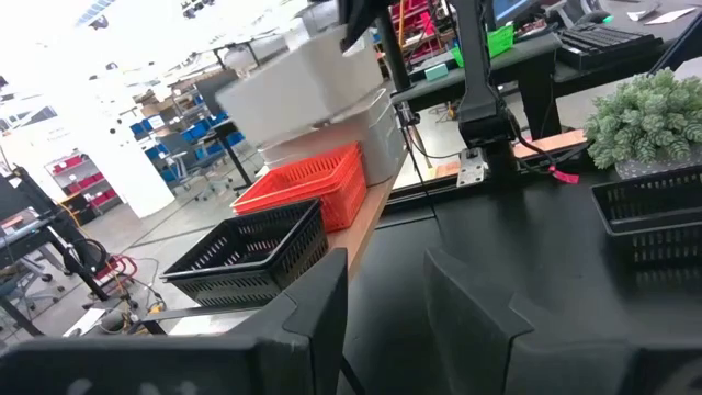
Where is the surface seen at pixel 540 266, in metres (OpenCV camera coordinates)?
(0.235, 0.082, 0.446)

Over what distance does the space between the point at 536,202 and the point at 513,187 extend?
0.07 meters

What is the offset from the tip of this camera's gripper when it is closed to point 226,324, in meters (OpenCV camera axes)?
(-0.134, 0.100, 0.233)

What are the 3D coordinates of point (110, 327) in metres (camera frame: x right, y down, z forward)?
(-1.841, 0.956, 2.653)

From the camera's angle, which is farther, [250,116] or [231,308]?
[250,116]

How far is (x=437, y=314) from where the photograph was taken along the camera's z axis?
91 millimetres

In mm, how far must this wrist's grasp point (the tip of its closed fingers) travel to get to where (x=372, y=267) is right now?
499

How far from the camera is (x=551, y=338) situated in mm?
56

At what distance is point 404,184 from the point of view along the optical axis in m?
0.79

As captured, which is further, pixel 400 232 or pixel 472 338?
pixel 400 232

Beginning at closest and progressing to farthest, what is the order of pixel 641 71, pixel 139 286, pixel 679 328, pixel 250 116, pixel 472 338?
1. pixel 472 338
2. pixel 679 328
3. pixel 250 116
4. pixel 641 71
5. pixel 139 286

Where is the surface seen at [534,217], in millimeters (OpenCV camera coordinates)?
(271, 25, 531)

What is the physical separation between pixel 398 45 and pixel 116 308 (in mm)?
3023

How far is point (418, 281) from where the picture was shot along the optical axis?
518 millimetres

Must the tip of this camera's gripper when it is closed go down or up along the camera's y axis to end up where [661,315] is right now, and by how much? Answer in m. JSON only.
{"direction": "down", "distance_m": 0.089}

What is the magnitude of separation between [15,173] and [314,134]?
302.5 centimetres

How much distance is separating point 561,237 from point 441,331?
46.0 centimetres

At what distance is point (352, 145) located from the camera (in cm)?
47.0

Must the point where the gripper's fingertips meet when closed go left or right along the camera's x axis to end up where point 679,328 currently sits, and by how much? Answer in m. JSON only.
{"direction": "right", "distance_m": 0.281}

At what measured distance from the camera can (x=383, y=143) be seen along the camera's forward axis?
0.49m

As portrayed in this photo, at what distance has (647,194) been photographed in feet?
1.43

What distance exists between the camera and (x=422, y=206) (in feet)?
2.32

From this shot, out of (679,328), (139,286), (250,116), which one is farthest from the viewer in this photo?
(139,286)

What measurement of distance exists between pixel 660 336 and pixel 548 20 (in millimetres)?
996

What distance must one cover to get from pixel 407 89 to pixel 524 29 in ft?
1.26

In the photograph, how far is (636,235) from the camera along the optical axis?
0.36m

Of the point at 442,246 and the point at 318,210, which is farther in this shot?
the point at 442,246
